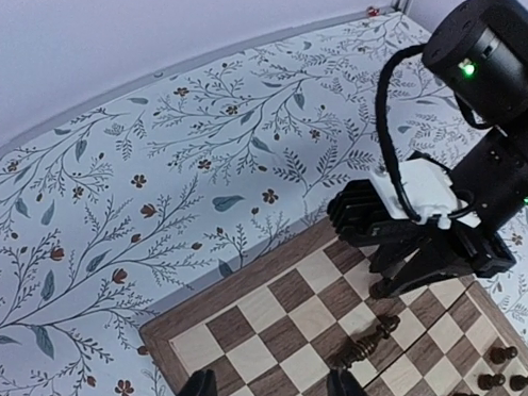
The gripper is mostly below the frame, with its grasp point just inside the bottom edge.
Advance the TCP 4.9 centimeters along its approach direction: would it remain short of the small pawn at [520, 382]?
Yep.
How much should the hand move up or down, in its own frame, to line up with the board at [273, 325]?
12.6 centimeters down.
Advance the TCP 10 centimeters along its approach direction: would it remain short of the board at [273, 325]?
Yep.
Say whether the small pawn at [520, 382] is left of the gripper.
Nope.
